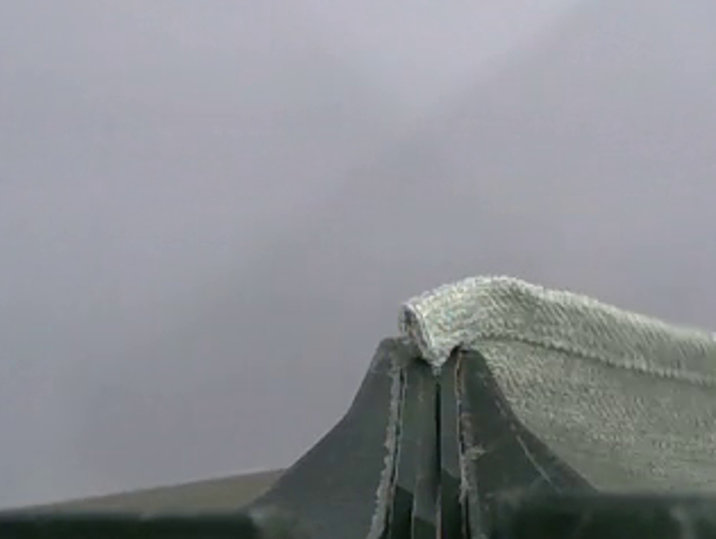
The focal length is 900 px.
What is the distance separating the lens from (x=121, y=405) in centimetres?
82.8

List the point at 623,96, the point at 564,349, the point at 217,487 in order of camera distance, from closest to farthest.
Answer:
the point at 564,349, the point at 623,96, the point at 217,487

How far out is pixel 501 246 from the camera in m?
0.864

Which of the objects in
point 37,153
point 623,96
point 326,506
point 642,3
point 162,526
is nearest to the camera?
point 162,526

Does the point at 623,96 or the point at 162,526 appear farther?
the point at 623,96

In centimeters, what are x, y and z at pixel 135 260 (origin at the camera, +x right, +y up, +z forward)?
(-18.0, 0.8, 75.1)

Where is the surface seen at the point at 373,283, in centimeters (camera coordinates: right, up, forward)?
(1.6, -1.2, 84.0)

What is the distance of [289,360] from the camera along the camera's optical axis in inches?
33.82

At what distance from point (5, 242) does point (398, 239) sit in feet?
1.066

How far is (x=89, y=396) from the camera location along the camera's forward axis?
0.812 m

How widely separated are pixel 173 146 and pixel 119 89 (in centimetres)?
6.0

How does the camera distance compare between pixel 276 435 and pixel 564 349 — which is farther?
pixel 276 435

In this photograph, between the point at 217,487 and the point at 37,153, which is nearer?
the point at 37,153

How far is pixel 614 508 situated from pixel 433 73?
727 mm

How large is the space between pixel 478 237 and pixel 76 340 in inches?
14.51

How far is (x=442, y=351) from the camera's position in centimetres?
13.6

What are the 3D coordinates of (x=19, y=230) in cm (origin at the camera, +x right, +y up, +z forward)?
(-25.5, 3.0, 70.5)

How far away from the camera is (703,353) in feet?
0.491

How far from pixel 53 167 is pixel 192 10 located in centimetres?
15.6

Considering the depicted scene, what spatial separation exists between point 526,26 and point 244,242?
0.300 meters

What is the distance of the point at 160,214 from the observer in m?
0.734

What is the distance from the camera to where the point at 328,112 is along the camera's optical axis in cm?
73.0

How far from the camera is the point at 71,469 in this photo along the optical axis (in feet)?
2.790
